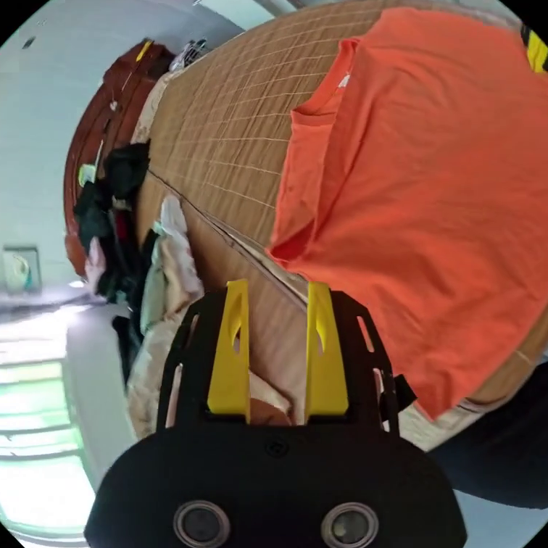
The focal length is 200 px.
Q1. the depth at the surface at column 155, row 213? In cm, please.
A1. 98.0 centimetres

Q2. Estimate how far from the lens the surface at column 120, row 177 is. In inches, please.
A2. 49.8 inches

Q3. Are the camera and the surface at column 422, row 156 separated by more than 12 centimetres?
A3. yep

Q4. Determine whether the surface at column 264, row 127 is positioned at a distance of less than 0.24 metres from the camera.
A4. nope

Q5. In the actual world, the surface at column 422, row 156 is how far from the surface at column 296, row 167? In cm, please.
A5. 23.1 centimetres

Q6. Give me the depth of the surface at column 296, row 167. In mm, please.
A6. 376 millimetres

